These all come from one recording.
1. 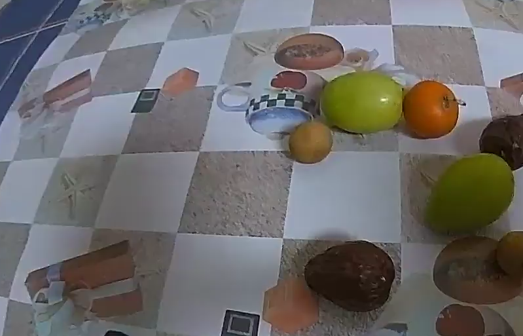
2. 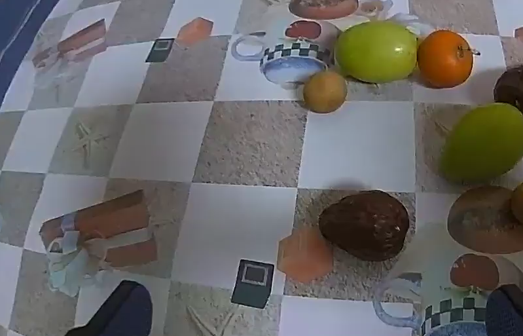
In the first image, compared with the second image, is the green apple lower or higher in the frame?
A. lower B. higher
A
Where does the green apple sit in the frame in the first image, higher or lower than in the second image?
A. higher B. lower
B
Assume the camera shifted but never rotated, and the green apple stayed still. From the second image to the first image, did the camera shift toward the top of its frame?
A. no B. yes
B
